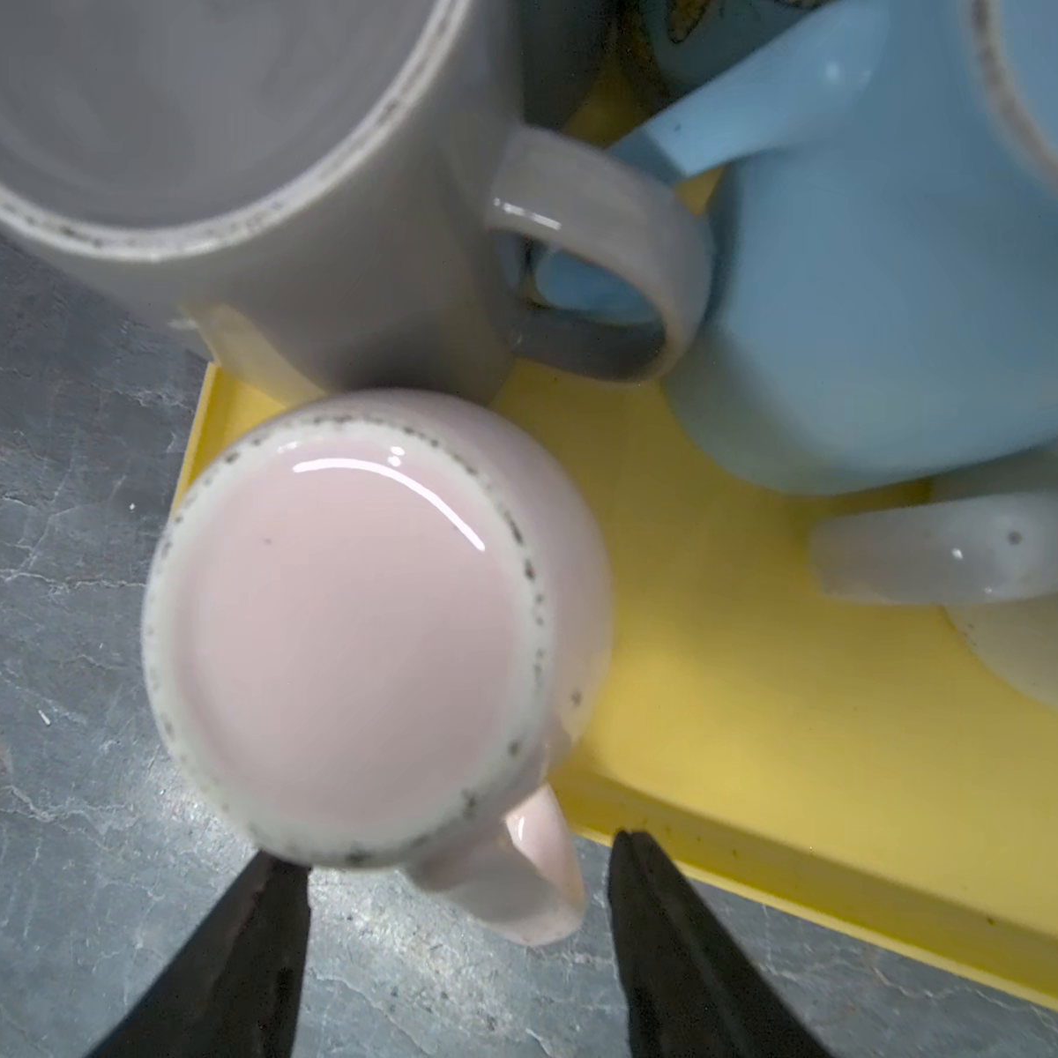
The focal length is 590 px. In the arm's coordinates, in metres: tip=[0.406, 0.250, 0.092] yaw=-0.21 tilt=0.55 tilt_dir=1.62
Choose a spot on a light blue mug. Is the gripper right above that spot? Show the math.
Light blue mug: pixel (1016, 214)
Going straight down, the gripper lands at: (494, 730)
Error right in the image ≈ 0.067 m
Error up in the image ≈ 0.080 m
Image right, in the arm's axes = (cos(yaw), sin(yaw)) = (cos(-0.21), sin(-0.21)) = (0.978, -0.208)
Image up, in the arm's axes = (-sin(yaw), cos(yaw)) = (0.208, 0.978)
Move = error right × image right + error up × image up = 0.067 × (0.978, -0.208) + 0.080 × (0.208, 0.978) = (0.082, 0.064) m
Target = tip + move = (0.406, 0.250) + (0.082, 0.064) = (0.488, 0.314) m
Distance to move = √(0.082² + 0.064²) = 0.104 m
Lined up (within 0.02 m)? 0.104 ≥ 0.02, so no
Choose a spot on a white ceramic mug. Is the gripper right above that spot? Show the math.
White ceramic mug: pixel (381, 592)
Going straight down, the gripper lands at: (494, 730)
Error right in the image ≈ -0.004 m
Error up in the image ≈ 0.041 m
Image right, in the arm's axes = (cos(yaw), sin(yaw)) = (cos(-0.21), sin(-0.21)) = (0.978, -0.208)
Image up, in the arm's axes = (-sin(yaw), cos(yaw)) = (0.208, 0.978)
Move = error right × image right + error up × image up = -0.004 × (0.978, -0.208) + 0.041 × (0.208, 0.978) = (0.005, 0.041) m
Target = tip + move = (0.406, 0.250) + (0.005, 0.041) = (0.411, 0.291) m
Distance to move = √(0.005² + 0.041²) = 0.041 m
Lined up (within 0.02 m)? 0.041 ≥ 0.02, so no
